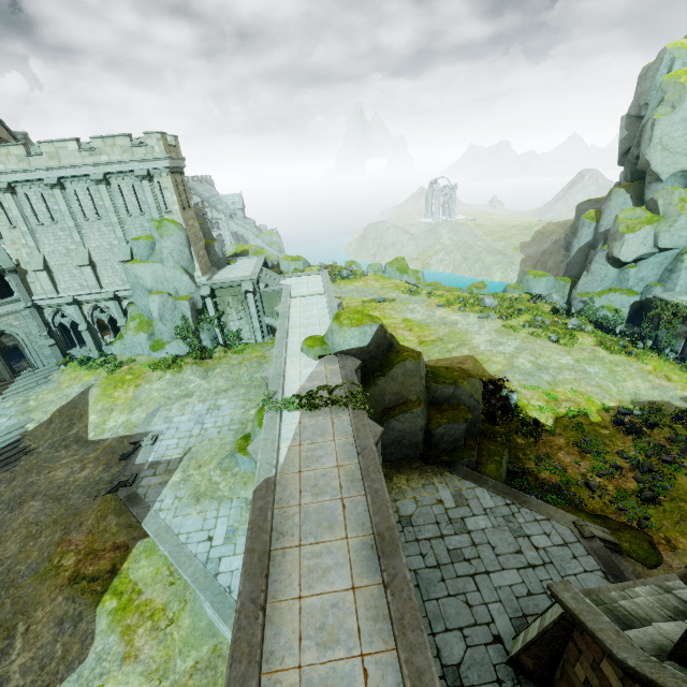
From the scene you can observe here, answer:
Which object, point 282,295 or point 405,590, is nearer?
point 405,590

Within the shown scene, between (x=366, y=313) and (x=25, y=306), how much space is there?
28.1 m

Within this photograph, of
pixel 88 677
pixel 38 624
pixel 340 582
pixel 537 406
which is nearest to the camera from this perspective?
pixel 340 582

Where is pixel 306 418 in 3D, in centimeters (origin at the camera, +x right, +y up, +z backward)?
(-154, -310, -1426)

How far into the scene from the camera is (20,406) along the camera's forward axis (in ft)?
84.5

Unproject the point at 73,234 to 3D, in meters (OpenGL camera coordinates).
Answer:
(-20.79, 8.39, -26.45)

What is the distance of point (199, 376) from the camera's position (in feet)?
88.3

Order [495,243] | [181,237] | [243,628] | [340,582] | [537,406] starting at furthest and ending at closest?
[495,243], [181,237], [537,406], [340,582], [243,628]

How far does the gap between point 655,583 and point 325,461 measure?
9.38 m

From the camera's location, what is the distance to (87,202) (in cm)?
2581

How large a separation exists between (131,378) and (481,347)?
27.3m

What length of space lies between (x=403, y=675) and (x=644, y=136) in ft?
136

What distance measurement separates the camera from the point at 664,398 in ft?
72.8

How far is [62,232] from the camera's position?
26500 mm

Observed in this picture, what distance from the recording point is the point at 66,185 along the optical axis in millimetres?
25172

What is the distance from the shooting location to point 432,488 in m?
16.3

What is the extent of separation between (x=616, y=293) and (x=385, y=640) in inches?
1377

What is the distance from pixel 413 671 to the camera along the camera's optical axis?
6.74 metres

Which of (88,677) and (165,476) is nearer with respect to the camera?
(88,677)

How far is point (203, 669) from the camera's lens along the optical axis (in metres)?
11.8

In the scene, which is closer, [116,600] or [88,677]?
[88,677]

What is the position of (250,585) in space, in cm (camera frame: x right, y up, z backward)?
(-227, -592, -841)

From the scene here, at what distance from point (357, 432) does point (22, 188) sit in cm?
3044
